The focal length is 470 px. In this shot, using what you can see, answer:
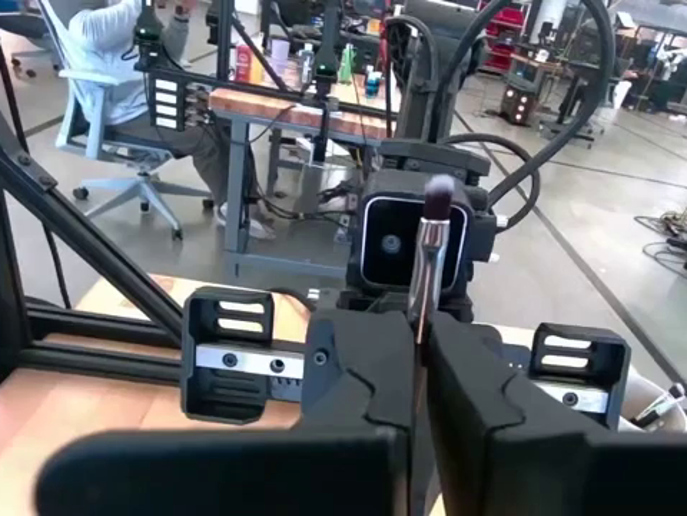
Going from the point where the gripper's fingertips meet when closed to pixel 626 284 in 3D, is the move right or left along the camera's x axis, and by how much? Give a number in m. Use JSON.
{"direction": "right", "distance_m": 1.715}

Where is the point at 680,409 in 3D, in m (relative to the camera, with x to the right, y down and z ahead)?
(0.316, 0.142, 0.411)

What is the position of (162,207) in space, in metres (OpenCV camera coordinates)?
(-0.869, -0.246, 2.310)

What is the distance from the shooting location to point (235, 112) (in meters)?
1.615

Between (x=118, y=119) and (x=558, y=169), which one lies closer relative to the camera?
(x=118, y=119)

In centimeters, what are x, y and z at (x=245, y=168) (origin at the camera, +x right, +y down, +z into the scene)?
(-35.4, -32.7, 172.8)

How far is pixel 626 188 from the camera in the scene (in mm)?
4481

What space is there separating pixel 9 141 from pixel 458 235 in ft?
1.241

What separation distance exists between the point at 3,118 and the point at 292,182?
244.9 centimetres

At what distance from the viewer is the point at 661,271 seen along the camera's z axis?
2.939 m

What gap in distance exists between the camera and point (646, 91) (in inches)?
207.85

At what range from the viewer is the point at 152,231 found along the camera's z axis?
7.576 ft

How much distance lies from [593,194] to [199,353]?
4.639 m

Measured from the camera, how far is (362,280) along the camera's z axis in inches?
8.33

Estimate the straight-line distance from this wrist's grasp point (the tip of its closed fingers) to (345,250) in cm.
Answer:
196.1

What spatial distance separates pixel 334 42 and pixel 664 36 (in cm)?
527.8

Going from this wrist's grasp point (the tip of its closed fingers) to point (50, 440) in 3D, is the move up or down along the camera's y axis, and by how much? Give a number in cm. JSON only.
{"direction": "down", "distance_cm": 14.1}

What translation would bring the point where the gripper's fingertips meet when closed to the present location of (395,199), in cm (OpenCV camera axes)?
(0.4, -4.2, 8.6)

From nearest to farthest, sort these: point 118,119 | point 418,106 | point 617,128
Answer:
point 418,106
point 118,119
point 617,128

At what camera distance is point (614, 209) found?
3.871 metres

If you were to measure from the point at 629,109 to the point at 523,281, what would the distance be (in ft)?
14.121

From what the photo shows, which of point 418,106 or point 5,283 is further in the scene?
point 5,283

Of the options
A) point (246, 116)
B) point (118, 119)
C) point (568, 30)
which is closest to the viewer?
point (246, 116)

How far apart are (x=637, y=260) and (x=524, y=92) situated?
3.177 m

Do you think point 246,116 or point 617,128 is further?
point 617,128

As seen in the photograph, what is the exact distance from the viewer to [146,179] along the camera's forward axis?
2.323 meters

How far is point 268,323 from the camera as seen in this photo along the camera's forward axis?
8.30 inches
